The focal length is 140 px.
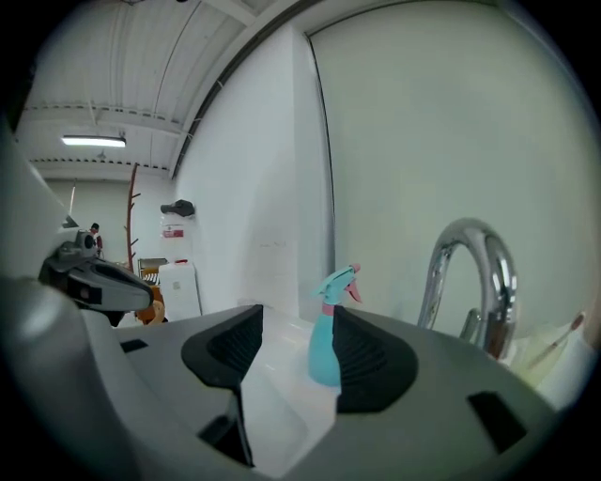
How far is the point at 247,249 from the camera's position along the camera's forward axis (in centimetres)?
47.7

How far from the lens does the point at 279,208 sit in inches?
14.86

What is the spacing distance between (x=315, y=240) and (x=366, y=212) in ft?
0.55

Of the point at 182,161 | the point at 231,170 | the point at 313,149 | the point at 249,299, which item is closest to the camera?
the point at 313,149

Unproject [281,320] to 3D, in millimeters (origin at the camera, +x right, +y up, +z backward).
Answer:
(-57, -232, -364)

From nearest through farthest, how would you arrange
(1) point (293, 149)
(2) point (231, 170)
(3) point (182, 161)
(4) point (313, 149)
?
(1) point (293, 149), (4) point (313, 149), (2) point (231, 170), (3) point (182, 161)

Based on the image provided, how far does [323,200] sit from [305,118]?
0.928 feet

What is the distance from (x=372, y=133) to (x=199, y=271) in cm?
125.3

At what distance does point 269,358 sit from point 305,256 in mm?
256

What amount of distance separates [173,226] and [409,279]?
1396 mm

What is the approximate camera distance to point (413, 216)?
31.1 cm

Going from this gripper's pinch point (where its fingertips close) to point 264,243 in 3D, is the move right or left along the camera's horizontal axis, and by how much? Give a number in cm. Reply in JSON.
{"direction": "left", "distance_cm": 10.4}

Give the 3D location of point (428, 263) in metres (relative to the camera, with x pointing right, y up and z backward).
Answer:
(0.324, -0.065, -0.287)

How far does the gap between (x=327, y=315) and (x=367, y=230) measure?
27.6 centimetres

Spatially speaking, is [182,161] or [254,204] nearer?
[254,204]

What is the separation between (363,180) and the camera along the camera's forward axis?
1.269 ft

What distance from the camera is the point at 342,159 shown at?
16.72 inches

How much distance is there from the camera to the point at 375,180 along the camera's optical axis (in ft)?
1.20

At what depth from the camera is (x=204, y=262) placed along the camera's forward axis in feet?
2.68

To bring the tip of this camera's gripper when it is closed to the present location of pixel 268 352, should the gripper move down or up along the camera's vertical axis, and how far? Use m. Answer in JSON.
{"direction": "down", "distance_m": 0.212}

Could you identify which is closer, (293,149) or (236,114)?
(293,149)

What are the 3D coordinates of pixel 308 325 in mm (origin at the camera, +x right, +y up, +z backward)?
(18, -223, -328)

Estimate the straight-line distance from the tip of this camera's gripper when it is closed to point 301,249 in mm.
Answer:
249

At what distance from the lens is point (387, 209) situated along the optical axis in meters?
0.35

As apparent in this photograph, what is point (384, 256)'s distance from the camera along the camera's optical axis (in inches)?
14.08

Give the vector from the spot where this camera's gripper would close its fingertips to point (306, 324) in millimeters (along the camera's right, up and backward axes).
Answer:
(20, -169, -225)
